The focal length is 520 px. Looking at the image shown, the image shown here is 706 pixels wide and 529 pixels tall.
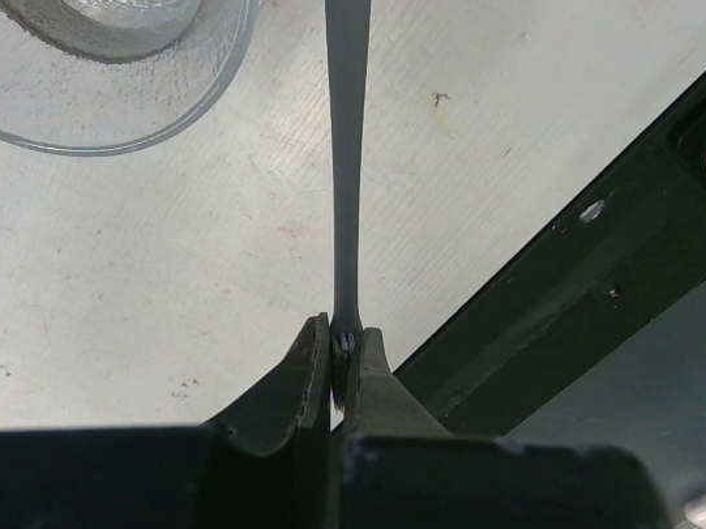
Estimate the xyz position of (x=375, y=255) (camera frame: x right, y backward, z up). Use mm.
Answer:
(13, -298, 5)

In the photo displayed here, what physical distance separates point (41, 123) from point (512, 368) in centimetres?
33.9

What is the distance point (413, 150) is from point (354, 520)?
245 mm

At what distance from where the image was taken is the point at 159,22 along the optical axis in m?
0.171

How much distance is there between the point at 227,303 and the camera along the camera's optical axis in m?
0.302

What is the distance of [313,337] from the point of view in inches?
4.97

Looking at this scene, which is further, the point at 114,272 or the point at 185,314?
the point at 185,314

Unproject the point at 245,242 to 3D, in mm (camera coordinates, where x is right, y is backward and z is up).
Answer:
(-58, -279, 12)

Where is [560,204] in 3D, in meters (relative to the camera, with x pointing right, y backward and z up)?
(0.120, -0.296, 0.035)

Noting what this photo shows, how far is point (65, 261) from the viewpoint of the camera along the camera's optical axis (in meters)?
0.269

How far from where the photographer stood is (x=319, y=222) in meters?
0.278

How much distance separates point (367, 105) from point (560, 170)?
4.60 inches

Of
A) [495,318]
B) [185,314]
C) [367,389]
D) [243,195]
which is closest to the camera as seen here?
[367,389]

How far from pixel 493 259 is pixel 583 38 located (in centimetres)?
12.8

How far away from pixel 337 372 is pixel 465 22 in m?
0.188

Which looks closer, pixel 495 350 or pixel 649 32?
pixel 649 32

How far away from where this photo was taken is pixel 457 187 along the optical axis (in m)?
0.278

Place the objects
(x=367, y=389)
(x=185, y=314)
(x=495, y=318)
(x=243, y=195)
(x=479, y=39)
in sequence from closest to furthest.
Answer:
(x=367, y=389) < (x=479, y=39) < (x=243, y=195) < (x=185, y=314) < (x=495, y=318)

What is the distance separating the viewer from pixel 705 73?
26.0 centimetres

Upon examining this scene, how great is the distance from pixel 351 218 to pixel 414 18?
0.441ft

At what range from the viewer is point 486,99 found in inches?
9.88

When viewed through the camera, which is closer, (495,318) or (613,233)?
(613,233)

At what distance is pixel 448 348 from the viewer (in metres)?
0.354
